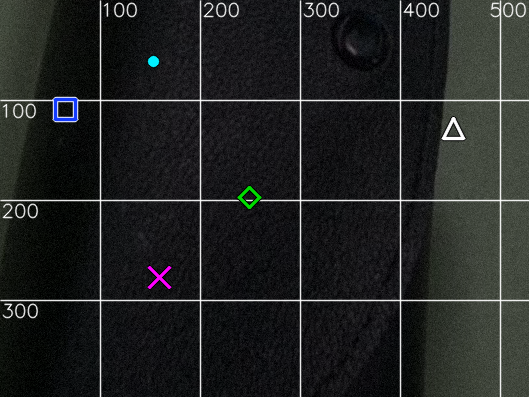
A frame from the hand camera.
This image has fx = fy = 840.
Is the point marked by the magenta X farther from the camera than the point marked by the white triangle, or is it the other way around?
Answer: Looks like the point marked by the white triangle.
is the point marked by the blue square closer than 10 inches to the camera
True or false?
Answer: True.
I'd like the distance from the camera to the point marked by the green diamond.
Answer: Roughly 5.0 inches from the viewpoint.
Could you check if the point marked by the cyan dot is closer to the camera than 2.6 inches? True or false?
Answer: False.
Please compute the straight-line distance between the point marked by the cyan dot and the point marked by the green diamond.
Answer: It comes to 1.0 inches.
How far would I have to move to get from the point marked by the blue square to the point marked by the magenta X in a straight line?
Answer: Somewhere around 1.2 inches.
